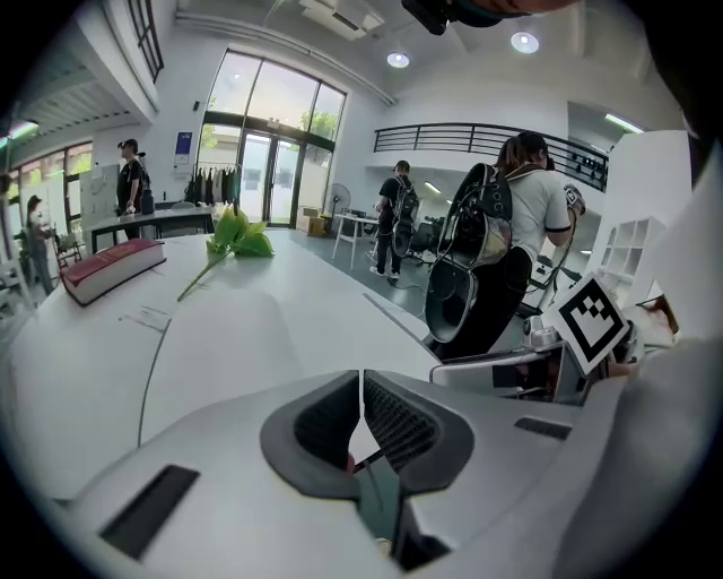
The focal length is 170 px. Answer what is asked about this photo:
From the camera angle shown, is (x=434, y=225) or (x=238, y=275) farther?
(x=434, y=225)

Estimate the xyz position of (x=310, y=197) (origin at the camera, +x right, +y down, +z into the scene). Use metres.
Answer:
(-1.441, -2.548, 4.570)

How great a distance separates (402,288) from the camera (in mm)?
2429

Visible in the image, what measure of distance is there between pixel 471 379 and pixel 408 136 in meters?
5.911

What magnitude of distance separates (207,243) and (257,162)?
14.864ft

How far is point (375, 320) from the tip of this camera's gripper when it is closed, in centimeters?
15.6

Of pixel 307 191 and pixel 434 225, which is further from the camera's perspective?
pixel 307 191

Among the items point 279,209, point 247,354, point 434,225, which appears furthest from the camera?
point 279,209

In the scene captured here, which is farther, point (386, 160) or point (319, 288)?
point (386, 160)

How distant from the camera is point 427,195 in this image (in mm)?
5533

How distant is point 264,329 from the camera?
194mm

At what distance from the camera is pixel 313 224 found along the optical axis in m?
4.192

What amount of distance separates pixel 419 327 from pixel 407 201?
2.205m

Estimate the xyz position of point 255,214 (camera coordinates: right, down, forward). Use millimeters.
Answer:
(-2628, -1788, 3778)

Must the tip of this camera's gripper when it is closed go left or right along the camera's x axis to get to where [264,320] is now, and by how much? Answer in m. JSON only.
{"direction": "left", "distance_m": 0.134}

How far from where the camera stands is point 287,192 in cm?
409.8

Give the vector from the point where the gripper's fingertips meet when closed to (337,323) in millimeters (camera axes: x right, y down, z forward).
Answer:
(-40, 3, 130)

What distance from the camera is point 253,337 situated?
17.8 cm

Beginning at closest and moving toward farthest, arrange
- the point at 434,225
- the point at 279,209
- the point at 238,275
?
the point at 238,275 → the point at 434,225 → the point at 279,209

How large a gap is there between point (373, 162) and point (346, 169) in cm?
95.2

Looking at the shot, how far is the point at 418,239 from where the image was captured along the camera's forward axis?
363.0 cm

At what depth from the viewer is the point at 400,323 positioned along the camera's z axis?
0.269 metres

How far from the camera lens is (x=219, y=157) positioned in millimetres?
2545

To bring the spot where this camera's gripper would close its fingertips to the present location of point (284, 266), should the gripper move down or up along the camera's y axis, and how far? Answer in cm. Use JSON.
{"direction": "up", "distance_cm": 9.6}

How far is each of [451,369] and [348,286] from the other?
24.9cm

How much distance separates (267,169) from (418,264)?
4396mm

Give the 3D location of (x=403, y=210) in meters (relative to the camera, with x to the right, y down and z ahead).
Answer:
(0.576, -0.965, 2.095)
